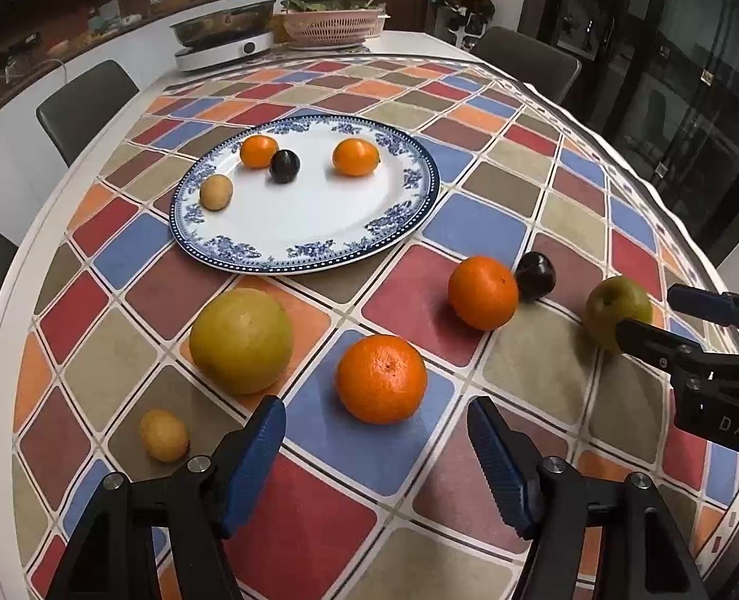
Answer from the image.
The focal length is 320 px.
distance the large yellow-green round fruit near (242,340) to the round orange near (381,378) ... 2.3 inches
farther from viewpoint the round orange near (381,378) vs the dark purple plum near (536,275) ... the dark purple plum
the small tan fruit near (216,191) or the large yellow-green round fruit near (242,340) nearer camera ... the large yellow-green round fruit
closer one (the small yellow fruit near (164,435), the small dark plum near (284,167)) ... the small yellow fruit
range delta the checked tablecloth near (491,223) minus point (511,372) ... 2.7 inches
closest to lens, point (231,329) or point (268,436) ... point (268,436)
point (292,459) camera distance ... 5.3 inches
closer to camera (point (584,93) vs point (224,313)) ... point (224,313)
